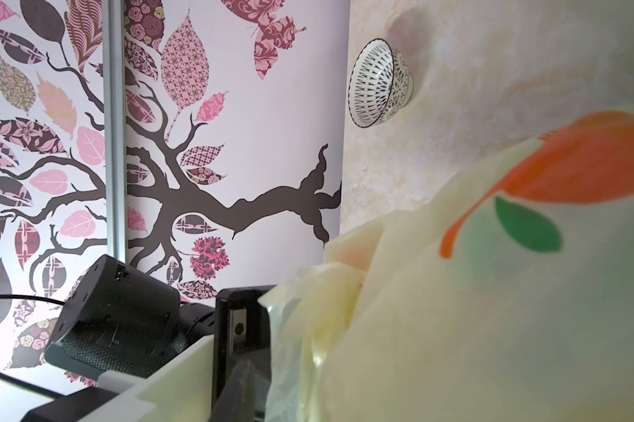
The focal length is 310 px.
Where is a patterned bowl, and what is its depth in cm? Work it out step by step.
Pixel: (380, 82)
Endpoints: (348, 107), (403, 59)
Size in pixels = sqrt((403 - 348)^2 + (107 - 59)^2) = 73 px
True size: about 11.2 cm
Distance = focal length * true size / size in pixels = 310 * 11.2 / 73 = 47.6 cm
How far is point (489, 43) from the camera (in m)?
0.335
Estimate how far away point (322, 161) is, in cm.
69.7
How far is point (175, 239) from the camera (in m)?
0.622
